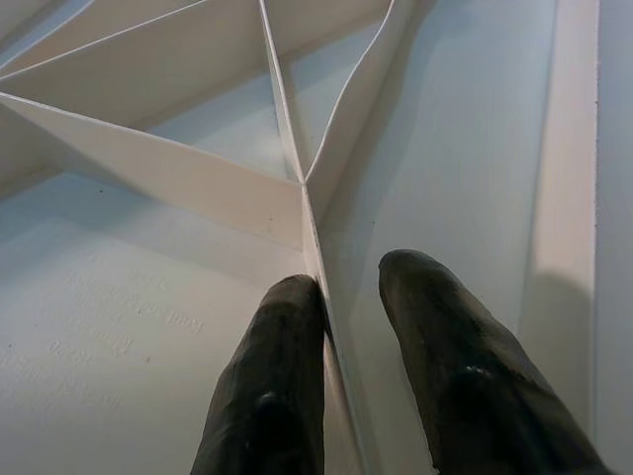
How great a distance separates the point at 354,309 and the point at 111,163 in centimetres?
9.0

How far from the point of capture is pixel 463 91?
17.2 centimetres

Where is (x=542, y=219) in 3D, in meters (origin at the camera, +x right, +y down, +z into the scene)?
(0.073, -0.005, 0.129)

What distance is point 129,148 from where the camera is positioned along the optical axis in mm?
119

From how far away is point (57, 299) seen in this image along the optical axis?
4.63 inches

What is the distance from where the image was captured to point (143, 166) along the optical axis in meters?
0.123

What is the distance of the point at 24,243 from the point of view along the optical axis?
129mm

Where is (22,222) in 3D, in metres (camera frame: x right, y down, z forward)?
(-0.098, -0.004, 0.134)

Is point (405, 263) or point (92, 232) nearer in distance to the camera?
point (405, 263)

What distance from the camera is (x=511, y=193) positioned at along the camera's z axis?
13.8 centimetres

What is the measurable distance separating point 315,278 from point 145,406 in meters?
0.052

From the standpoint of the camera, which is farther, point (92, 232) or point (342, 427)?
point (92, 232)

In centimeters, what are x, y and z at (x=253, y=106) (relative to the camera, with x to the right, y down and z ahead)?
(-2.6, -5.3, 16.8)

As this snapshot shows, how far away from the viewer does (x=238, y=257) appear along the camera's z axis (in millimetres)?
124

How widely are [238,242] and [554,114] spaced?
0.439 ft

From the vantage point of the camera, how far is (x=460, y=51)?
187mm

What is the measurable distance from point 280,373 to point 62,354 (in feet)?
0.252

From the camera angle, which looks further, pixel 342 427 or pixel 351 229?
pixel 351 229

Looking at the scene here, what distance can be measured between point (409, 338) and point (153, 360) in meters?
0.070

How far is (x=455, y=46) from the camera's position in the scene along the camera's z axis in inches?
7.46

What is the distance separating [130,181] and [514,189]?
0.428 feet
